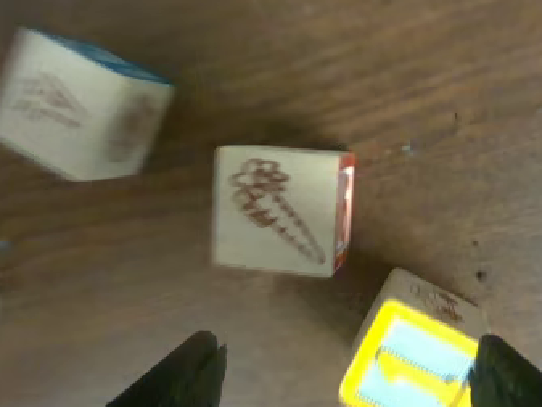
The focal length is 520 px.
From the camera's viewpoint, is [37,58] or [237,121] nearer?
[37,58]

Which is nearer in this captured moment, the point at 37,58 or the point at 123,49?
the point at 37,58

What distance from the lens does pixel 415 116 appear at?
0.493 feet

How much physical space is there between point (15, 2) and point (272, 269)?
13.0cm

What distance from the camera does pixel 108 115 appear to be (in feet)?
0.476

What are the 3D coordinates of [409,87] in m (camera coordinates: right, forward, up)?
(0.041, 0.150, 0.034)

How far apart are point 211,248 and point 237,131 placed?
3.9 cm

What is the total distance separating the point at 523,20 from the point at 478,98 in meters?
0.026

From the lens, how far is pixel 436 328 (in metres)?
0.122

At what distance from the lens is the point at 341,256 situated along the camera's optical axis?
5.67 inches

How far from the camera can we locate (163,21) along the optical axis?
0.555 feet

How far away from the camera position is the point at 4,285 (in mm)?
196

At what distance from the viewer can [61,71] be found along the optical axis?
0.144 metres

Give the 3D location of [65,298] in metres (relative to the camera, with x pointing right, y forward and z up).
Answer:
(-0.068, 0.190, -0.032)

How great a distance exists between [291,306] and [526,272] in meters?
0.072

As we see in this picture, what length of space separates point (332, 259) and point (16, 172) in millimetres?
121

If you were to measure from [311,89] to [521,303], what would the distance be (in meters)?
0.090

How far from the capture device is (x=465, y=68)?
0.145m

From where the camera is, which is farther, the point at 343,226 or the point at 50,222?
the point at 50,222

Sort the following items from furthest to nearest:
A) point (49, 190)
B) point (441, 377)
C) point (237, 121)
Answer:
point (49, 190) → point (237, 121) → point (441, 377)

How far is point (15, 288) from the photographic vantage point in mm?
195

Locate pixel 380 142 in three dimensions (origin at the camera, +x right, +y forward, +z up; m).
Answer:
(0.033, 0.154, 0.018)

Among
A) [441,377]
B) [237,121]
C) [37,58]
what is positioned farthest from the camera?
[237,121]
